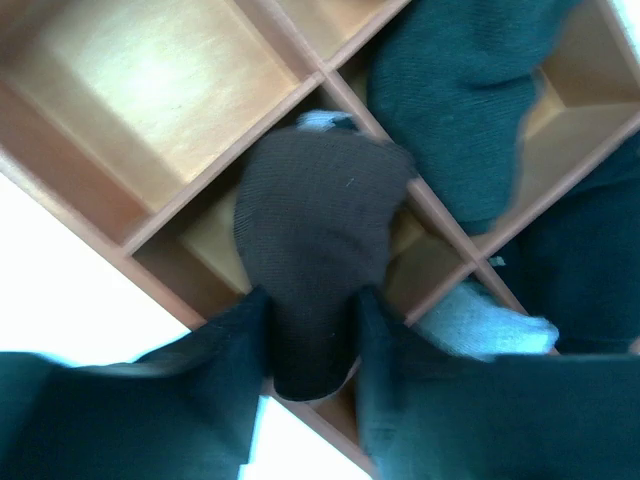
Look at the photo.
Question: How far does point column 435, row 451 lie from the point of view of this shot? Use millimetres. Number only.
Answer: 50

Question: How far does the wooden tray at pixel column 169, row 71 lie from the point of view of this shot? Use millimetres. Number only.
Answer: 147

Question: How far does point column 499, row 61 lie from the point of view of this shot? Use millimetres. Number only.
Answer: 115

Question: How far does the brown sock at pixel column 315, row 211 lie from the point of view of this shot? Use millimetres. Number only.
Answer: 113

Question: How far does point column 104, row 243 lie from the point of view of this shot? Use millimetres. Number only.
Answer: 117

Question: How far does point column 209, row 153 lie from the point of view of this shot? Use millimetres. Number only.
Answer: 157

